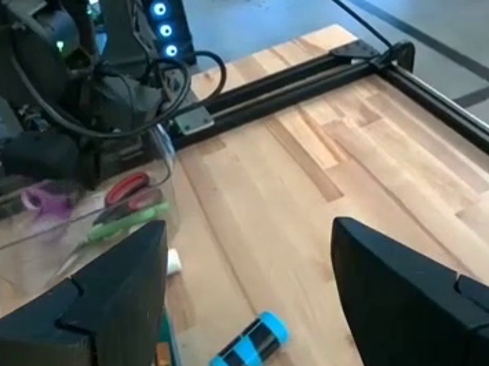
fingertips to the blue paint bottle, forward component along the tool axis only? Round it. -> ~0.22 metres.
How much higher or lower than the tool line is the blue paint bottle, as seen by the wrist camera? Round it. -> Down 0.25 metres.
